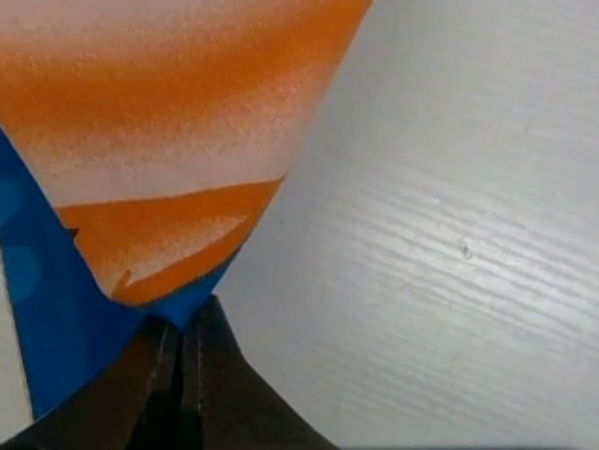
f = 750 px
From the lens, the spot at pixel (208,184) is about 16 cm away.
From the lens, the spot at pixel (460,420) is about 24 cm away.
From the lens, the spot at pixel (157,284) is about 15 cm away.
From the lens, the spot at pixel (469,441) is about 23 cm away.
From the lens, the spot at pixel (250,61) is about 17 cm away.
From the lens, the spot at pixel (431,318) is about 24 cm away.
